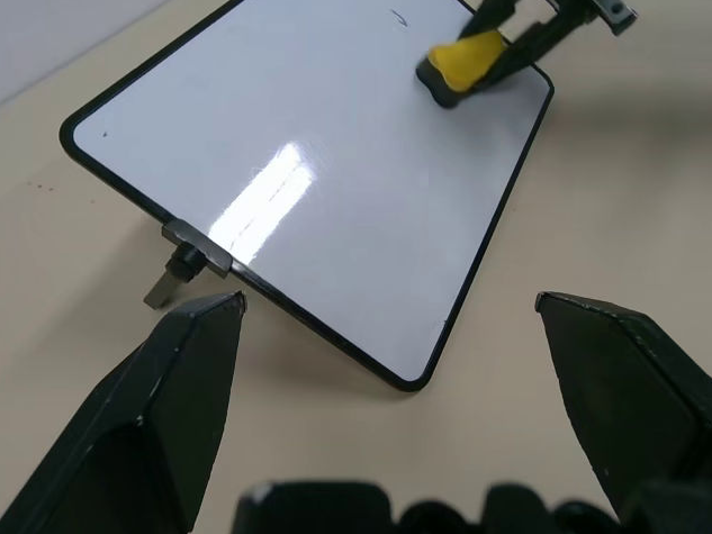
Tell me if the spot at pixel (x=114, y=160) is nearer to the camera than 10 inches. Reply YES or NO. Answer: YES
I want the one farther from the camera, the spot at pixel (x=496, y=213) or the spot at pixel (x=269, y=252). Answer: The spot at pixel (x=496, y=213) is further.
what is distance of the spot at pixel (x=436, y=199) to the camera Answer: Close to 10.0 inches.
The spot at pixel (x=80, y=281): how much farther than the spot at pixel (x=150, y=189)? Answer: by 3.4 inches
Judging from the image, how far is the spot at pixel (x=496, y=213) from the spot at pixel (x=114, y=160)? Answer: That's roughly 8.1 inches.
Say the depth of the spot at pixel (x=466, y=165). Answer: Close to 10.7 inches.
